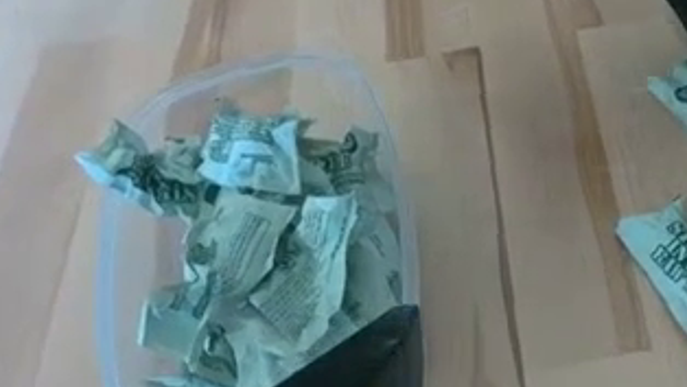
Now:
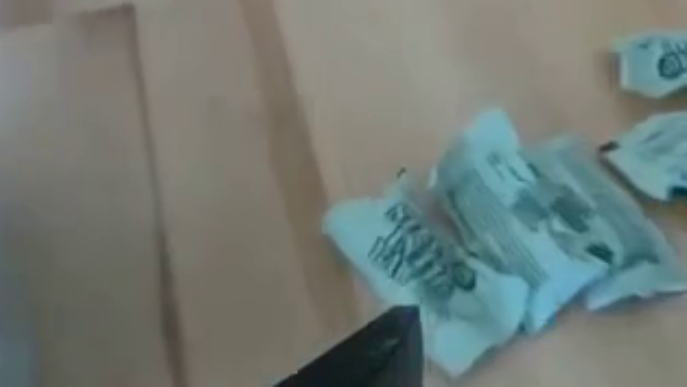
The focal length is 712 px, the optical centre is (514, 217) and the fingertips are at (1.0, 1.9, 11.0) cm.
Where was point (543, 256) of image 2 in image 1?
out of view
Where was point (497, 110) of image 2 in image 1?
out of view
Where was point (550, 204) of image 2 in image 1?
out of view
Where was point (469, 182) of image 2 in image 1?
out of view
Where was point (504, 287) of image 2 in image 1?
out of view
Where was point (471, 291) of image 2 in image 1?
out of view
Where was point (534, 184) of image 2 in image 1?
out of view
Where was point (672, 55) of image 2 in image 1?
out of view
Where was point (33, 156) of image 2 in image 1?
[414, 154]
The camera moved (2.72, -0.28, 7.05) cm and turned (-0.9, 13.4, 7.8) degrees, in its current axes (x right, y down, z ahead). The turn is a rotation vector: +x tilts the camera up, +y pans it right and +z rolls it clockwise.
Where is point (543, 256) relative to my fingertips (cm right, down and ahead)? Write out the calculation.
In image 1: out of view, so can't triangulate
Depth ≈ 17.6 cm
Right of the camera = (x - centre x) × depth / focal length = (543 - 514) × 17.6 / 712 = 0.7 cm
Down from the camera = (y - centre y) × depth / focal length = (256 - 217) × 17.6 / 712 = 1.0 cm
From the fingertips = (right, down, depth) - fingertips = (0.7, 1.0, 17.6) - (1.0, 1.9, 11.0) = (-0.3, -0.9, 6.6) cm
Between the fingers? no
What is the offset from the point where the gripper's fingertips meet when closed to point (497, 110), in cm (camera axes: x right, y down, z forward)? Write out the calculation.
In image 1: out of view, so can't triangulate
Depth ≈ 19.4 cm
Right of the camera = (x - centre x) × depth / focal length = (497 - 514) × 19.4 / 712 = -0.5 cm
Down from the camera = (y - centre y) × depth / focal length = (110 - 217) × 19.4 / 712 = -2.9 cm
From the fingertips = (right, down, depth) - fingertips = (-0.5, -2.9, 19.4) - (1.0, 1.9, 11.0) = (-1.5, -4.8, 8.4) cm
Between the fingers? no
